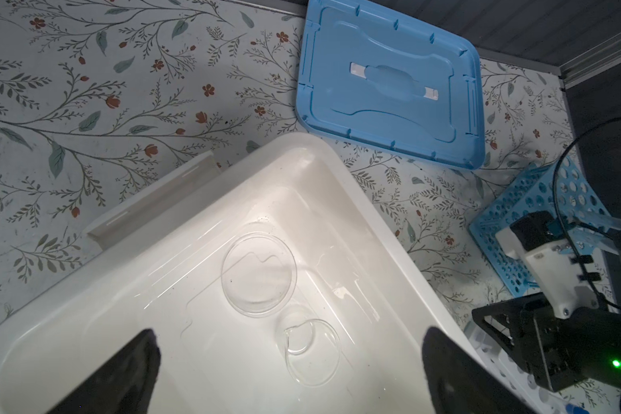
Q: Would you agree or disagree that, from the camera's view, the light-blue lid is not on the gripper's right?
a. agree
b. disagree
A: b.
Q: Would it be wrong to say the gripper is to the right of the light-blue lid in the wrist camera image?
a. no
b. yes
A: b.
